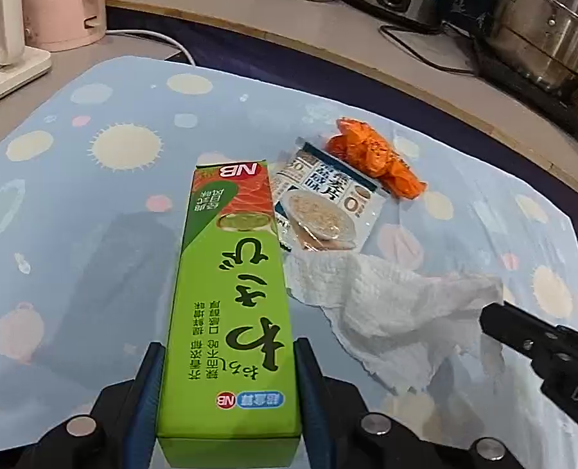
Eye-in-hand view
Assess if the spot at pixel column 459, row 443 is at a larger distance from the camera than the spot at pixel column 158, row 143.
Answer: no
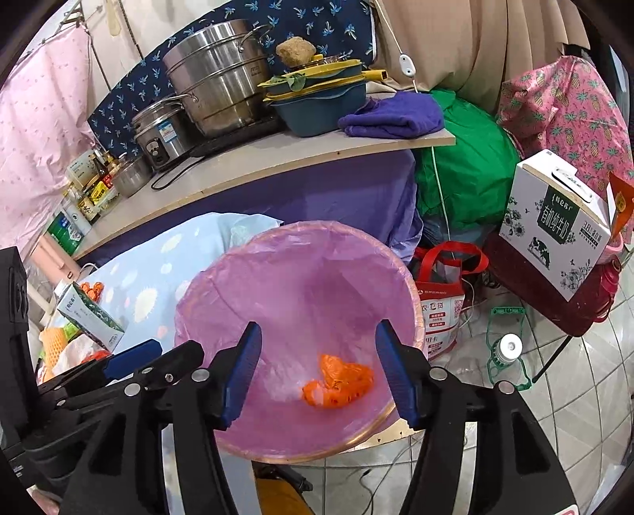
Assess if the spot at pixel column 157, row 291 is at a larger distance from the camera than the spot at pixel column 177, row 201.
Answer: no
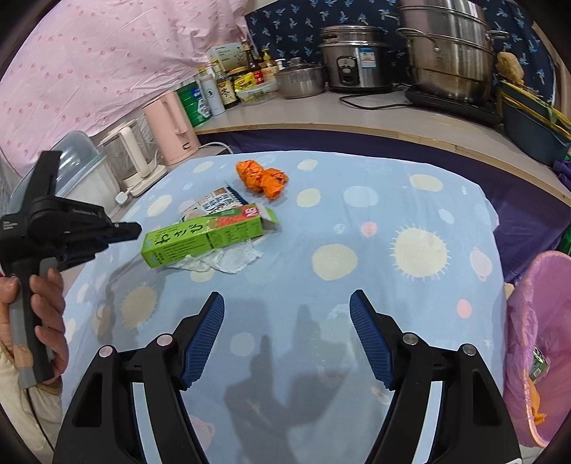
Assess if the spot at pixel column 125, row 317 is at a larger distance from the camera than the spot at pixel column 325, row 308.
Answer: yes
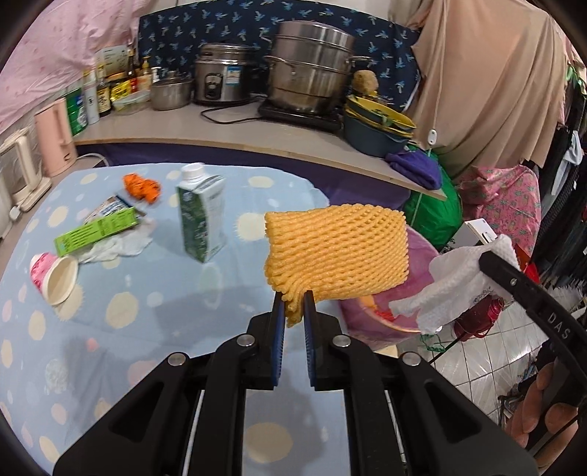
Assess if the spot at pixel column 227, row 78 is at a larger distance from the camera than the spot at pixel column 295, row 55.
Answer: yes
